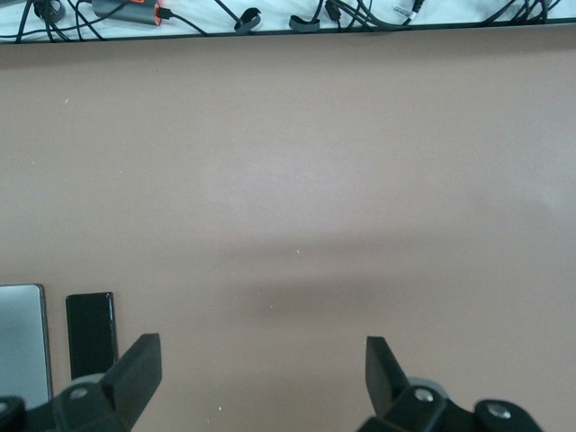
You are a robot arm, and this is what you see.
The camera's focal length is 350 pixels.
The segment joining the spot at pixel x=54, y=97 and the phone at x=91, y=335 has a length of 0.381 meters.
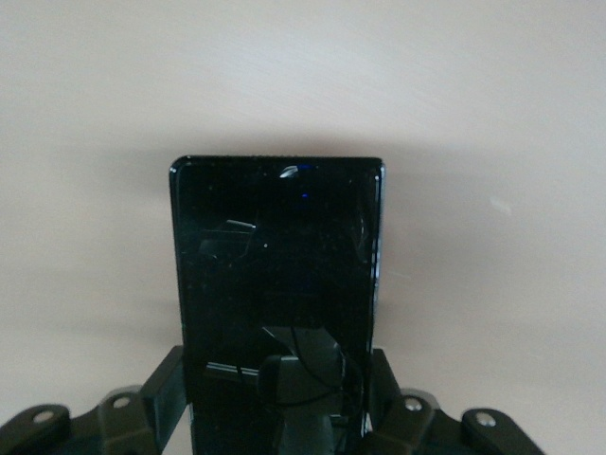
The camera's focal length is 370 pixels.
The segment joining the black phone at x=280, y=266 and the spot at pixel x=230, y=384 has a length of 0.051 meters.
